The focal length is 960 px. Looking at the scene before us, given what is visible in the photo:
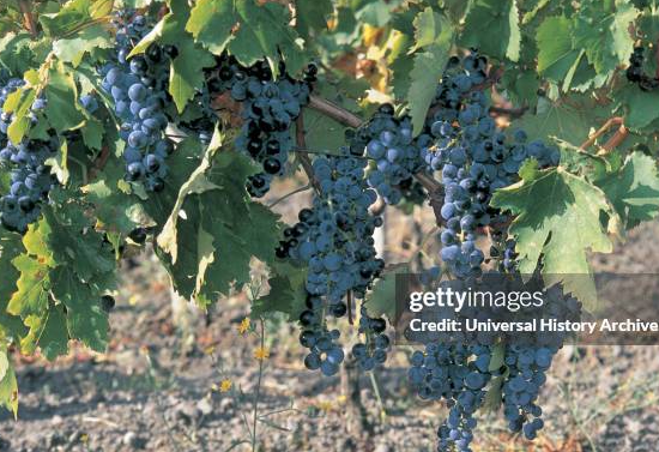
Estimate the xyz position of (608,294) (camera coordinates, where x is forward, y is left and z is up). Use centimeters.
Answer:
(591, -171, -42)

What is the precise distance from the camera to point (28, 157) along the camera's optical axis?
2.74 m

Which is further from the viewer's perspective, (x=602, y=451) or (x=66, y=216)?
(x=602, y=451)

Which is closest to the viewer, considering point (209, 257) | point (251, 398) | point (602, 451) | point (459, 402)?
point (209, 257)

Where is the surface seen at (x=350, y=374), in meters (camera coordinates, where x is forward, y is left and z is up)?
(4.47, -0.10, -0.69)

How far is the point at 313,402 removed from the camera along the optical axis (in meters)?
5.02

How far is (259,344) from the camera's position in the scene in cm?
587

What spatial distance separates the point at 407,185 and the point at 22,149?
1224mm

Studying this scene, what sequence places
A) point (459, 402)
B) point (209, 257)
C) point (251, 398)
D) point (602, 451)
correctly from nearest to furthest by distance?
point (209, 257) → point (459, 402) → point (602, 451) → point (251, 398)

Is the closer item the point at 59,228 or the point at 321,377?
the point at 59,228

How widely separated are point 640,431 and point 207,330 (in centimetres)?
275

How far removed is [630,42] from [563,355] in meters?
3.02

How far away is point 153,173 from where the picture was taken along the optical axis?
2648mm

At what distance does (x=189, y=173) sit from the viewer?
272 cm

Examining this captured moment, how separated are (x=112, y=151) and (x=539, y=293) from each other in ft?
4.42

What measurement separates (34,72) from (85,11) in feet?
0.84

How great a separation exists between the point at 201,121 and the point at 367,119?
62cm

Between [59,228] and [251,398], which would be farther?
[251,398]

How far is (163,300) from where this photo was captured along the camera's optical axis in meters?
6.73

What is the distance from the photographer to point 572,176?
2.59 meters

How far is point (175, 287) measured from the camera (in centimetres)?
279

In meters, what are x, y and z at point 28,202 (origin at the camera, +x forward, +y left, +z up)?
(2.75, 0.86, 0.07)

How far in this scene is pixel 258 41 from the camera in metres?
2.62
